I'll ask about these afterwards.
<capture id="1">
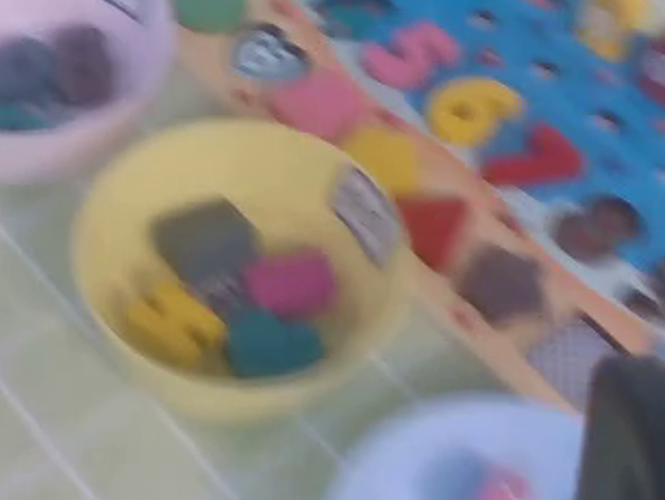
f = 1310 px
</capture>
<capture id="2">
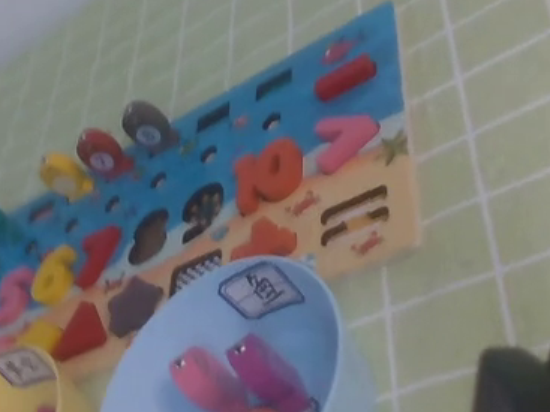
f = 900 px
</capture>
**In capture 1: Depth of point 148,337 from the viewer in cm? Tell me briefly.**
Maybe 47.2 centimetres.

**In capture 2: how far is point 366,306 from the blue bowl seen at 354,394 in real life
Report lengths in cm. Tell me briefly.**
Around 5.6 centimetres, point to point.

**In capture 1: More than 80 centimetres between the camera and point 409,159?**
no

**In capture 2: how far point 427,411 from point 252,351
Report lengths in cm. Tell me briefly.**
Somewhere around 7.1 centimetres.

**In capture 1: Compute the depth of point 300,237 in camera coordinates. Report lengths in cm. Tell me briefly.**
Point 300,237 sits about 51.0 centimetres away.

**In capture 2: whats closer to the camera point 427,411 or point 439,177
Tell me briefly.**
Closer: point 427,411

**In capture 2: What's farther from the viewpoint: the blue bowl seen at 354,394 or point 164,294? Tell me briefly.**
Point 164,294 sits farther back.

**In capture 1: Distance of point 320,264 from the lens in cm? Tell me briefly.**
Roughly 49.9 centimetres.

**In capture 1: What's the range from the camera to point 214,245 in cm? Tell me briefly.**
Somewhere near 49.4 centimetres.

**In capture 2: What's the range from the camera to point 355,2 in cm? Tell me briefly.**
Looks like 51.6 centimetres.

